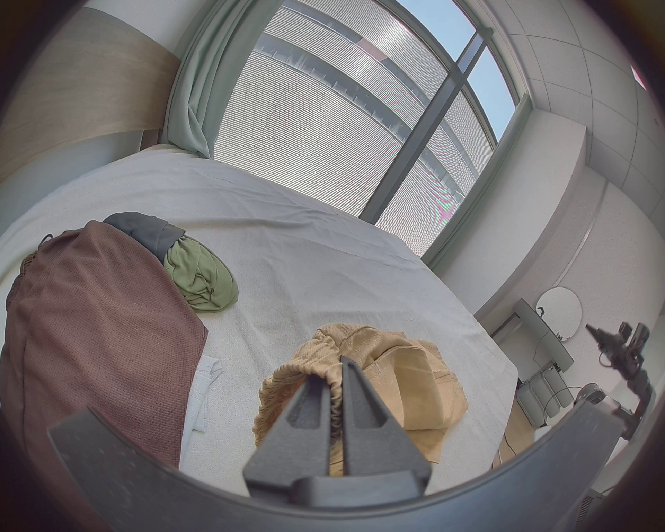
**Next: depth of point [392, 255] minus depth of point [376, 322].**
Approx. 0.579 m.

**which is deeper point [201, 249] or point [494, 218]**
Point [494, 218].

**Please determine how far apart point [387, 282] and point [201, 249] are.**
Approx. 0.563 m.

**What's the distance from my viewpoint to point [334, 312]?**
Approx. 0.365 m.

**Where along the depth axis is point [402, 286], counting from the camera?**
Approx. 0.679 m.

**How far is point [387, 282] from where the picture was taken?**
Approx. 0.627 m.

